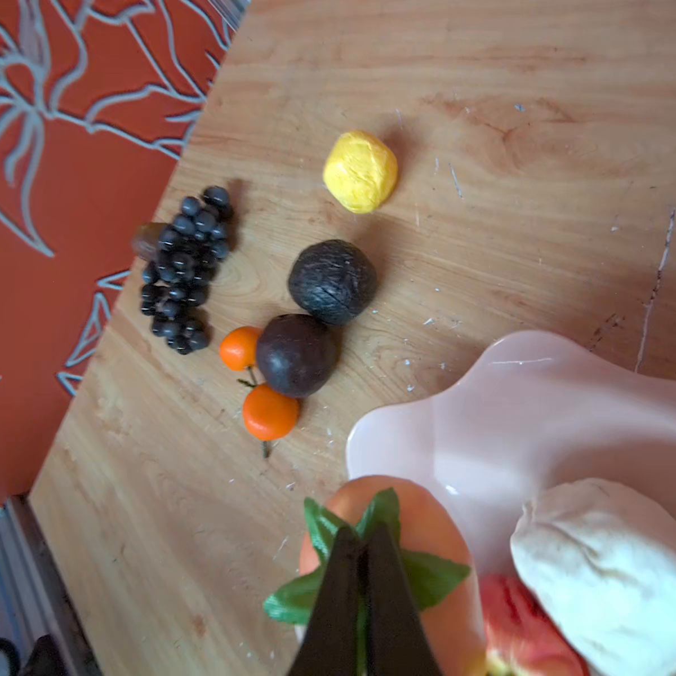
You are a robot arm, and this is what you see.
Query: open gripper how much for the lemon (millimetres)? Roughly is fine. Reply in plain English.
Result: Best guess: 53 mm.
Query: From the camera, how far is the lemon (millimetres)? Roughly is fine. Reply in plain English.
Result: It's about 283 mm away.
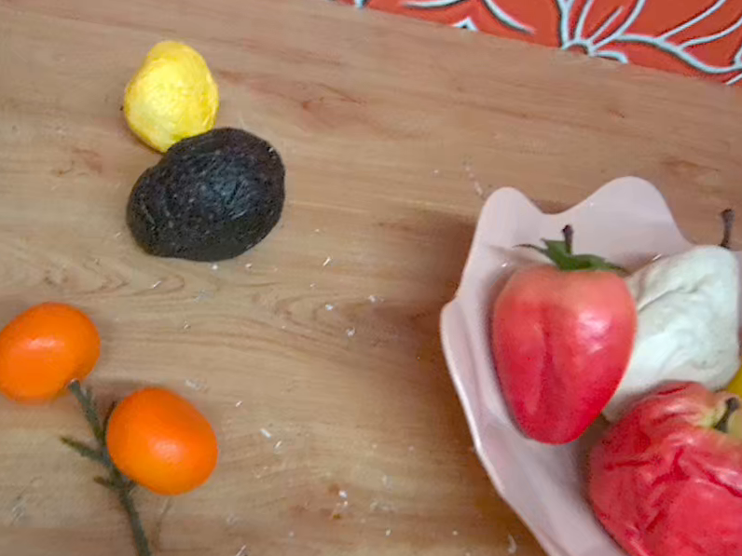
Query: open gripper how much for the dark avocado located at (202, 210) (millimetres)? Roughly is fine. Reply in plain English.
Result: Best guess: 75 mm.
Query: From the camera, how far is the dark avocado located at (202, 210) (millimetres)? Roughly is fine. Reply in plain English.
Result: It's about 298 mm away.
